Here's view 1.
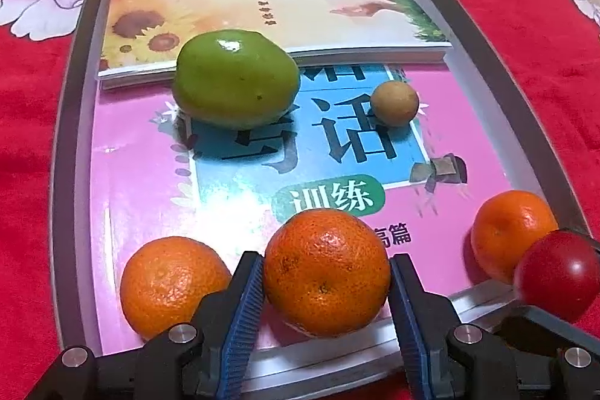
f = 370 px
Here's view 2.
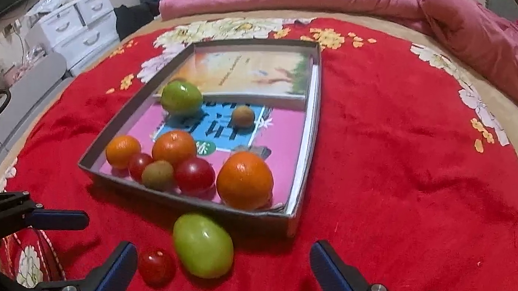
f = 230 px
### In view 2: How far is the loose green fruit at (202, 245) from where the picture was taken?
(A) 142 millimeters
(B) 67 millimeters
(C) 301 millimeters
(A) 142 millimeters

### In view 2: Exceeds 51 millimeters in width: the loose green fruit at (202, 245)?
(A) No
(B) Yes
(A) No

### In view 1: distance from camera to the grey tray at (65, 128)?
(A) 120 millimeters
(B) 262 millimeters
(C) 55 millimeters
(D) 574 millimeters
(A) 120 millimeters

